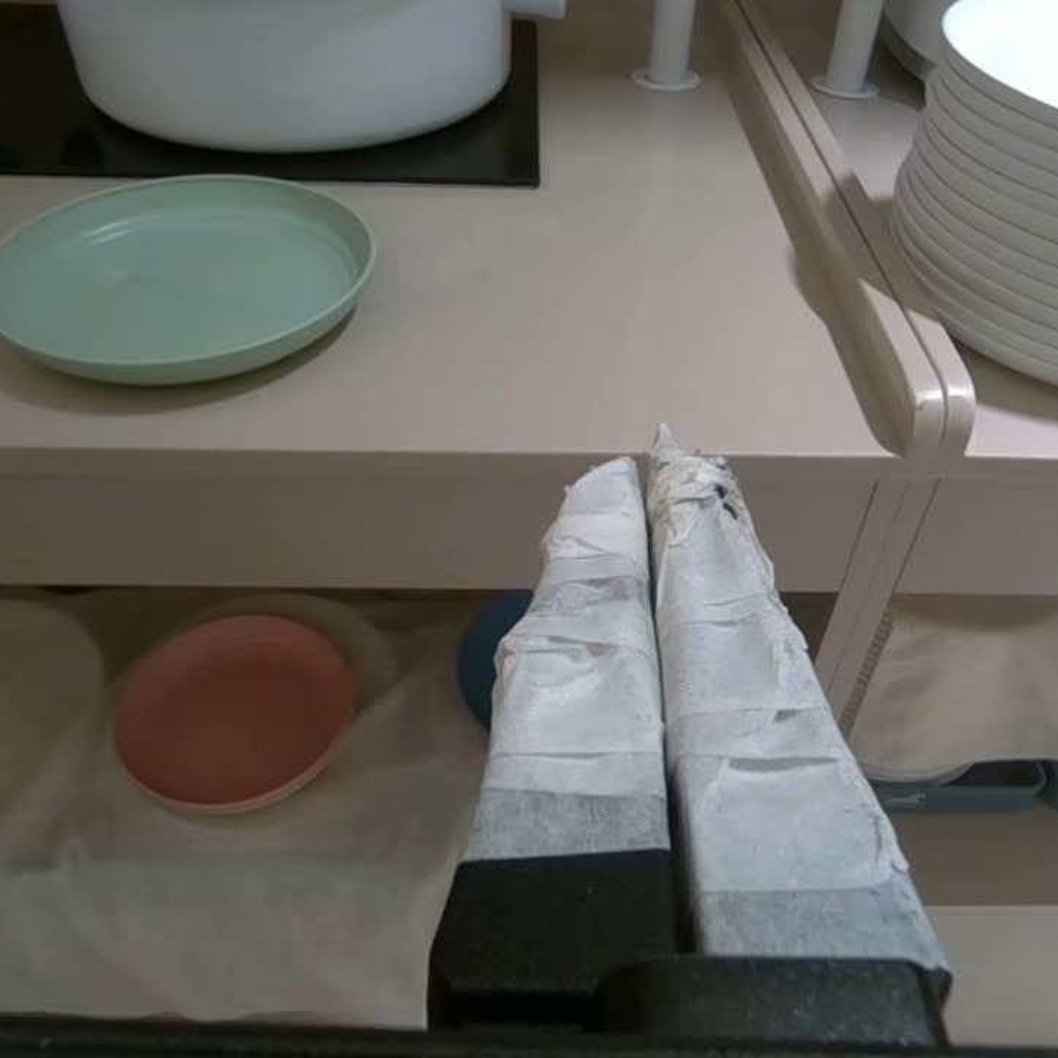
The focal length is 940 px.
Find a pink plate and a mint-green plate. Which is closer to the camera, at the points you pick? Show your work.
Pink plate: at (234, 713), depth ≈ 79.2 cm
Mint-green plate: at (175, 276), depth ≈ 50.3 cm
Depths: 50.3 < 79.2
Closer to the camera: mint-green plate
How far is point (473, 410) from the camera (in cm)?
43.0
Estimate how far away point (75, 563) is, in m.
0.460
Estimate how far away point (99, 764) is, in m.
0.762
